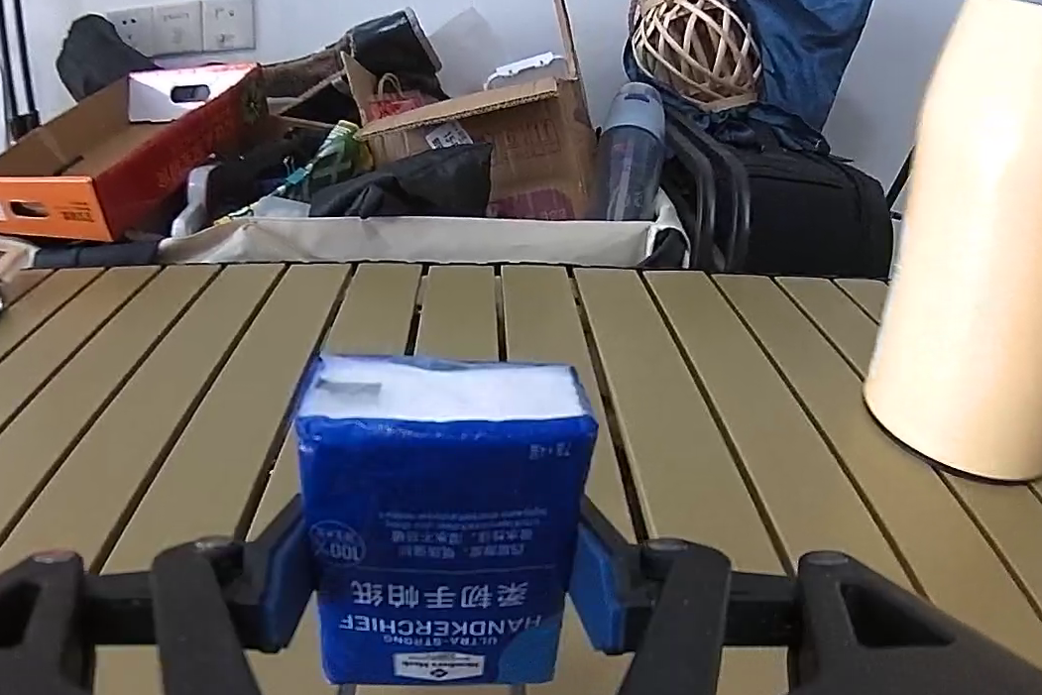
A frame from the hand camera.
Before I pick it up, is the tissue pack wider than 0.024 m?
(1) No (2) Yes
(2) Yes
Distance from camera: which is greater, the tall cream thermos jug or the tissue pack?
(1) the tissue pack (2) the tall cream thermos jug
(2) the tall cream thermos jug
